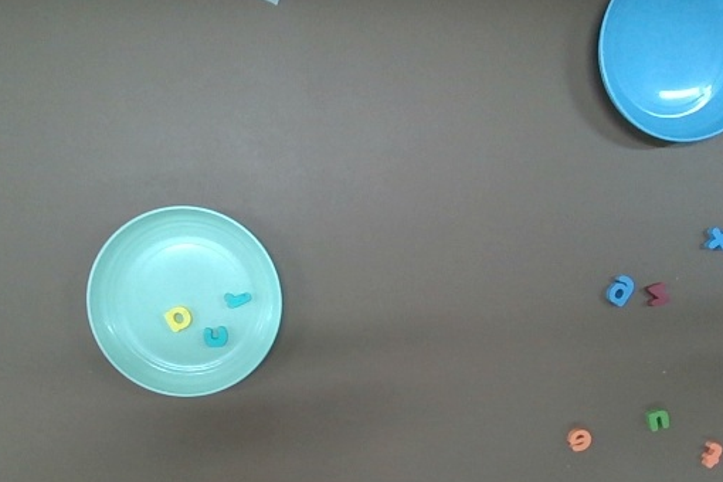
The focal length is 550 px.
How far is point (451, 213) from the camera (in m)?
0.599
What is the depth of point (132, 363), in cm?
57.6
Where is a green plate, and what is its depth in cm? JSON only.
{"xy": [183, 301], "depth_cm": 58.4}
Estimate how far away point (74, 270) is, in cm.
57.7
